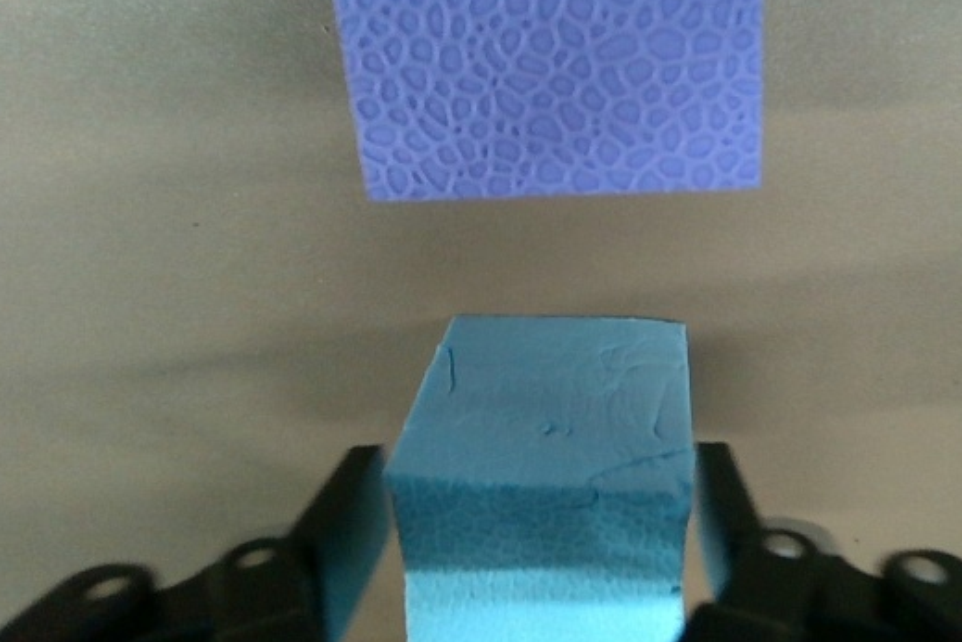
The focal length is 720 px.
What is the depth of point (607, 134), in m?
0.101
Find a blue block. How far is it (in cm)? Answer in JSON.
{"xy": [540, 466], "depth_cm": 13.9}
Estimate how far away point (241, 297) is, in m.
0.188
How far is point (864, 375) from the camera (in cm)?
18.4
